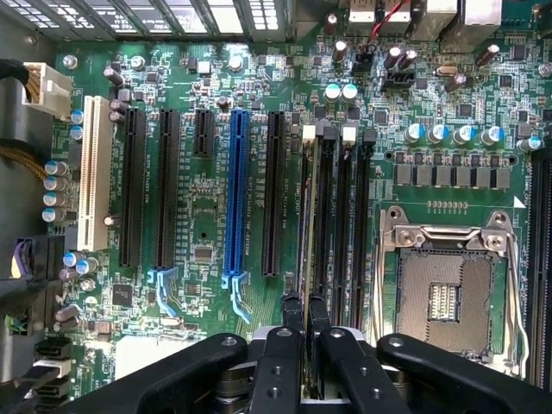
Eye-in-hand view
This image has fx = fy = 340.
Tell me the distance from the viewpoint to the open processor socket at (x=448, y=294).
18.3 cm, roughly.

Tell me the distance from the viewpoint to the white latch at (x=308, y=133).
17.3 cm, roughly.

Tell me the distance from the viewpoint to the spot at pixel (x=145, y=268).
19.8 cm, roughly.

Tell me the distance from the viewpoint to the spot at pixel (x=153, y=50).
19.8 cm, roughly.

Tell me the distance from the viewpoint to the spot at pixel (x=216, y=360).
9.4 cm, roughly.

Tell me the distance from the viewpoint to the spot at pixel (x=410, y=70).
17.9 cm, roughly.

